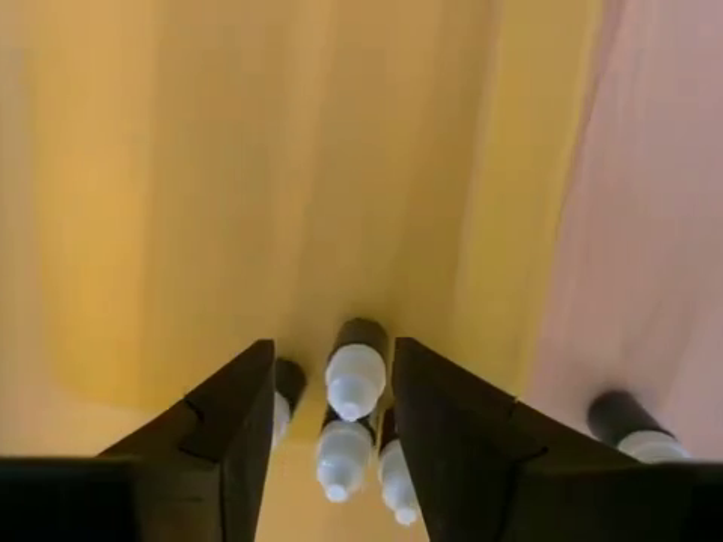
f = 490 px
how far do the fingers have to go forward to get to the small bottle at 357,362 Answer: 2.8 cm in the pointing direction.
